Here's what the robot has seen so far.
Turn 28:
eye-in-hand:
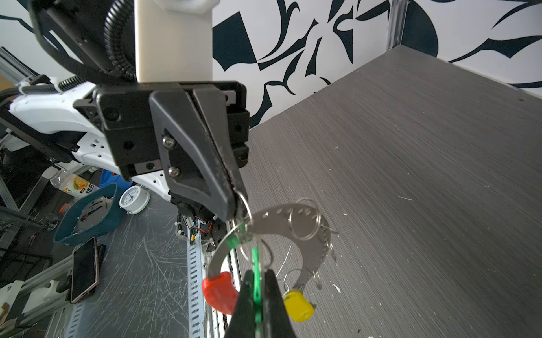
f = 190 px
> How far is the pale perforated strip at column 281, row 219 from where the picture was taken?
9.5 cm
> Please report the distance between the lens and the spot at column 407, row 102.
49.8 cm
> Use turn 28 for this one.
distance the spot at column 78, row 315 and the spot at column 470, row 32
123.0 cm
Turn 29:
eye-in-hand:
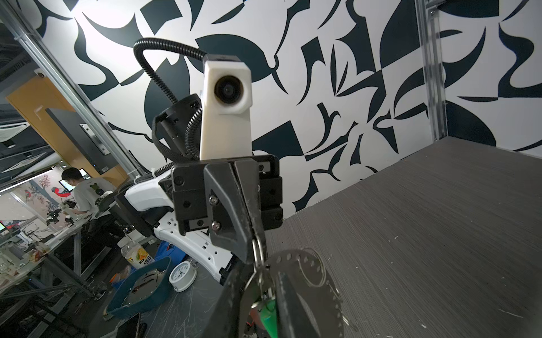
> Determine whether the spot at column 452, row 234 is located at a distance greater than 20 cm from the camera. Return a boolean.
true
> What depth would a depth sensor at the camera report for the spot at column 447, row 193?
48.6 cm
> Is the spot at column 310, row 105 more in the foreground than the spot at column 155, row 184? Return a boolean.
false
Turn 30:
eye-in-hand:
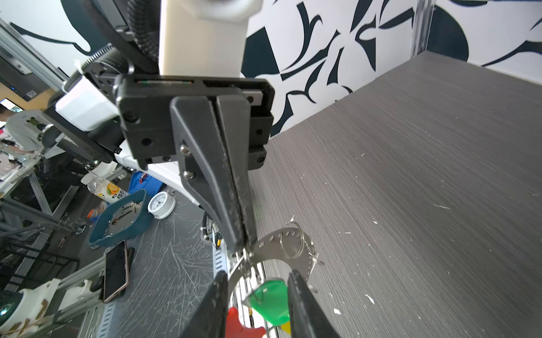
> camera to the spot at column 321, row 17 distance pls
55.9 cm
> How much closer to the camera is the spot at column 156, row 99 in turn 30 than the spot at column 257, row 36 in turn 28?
46.3 cm
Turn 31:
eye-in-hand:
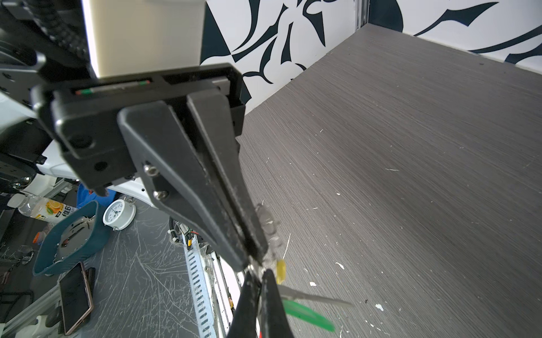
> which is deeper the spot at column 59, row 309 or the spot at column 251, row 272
the spot at column 59, row 309
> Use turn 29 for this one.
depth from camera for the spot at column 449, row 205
46.0 cm
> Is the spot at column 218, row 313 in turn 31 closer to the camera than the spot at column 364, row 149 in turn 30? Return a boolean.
true
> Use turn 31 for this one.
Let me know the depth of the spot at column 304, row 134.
52.6 cm
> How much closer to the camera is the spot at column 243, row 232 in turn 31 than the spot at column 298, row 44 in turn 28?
52.3 cm
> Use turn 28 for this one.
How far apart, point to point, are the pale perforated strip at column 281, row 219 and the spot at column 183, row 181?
7.0 cm
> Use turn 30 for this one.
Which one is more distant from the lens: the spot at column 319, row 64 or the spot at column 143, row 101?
the spot at column 319, row 64
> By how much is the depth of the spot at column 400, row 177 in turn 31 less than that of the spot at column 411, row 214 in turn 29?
10.6 cm
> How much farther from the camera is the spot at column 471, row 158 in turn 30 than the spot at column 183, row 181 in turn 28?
25.9 cm
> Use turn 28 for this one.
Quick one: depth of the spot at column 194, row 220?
51.1 cm
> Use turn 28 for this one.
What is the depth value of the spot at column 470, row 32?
47.6 cm
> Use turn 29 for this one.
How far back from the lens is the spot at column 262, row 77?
60.0 cm
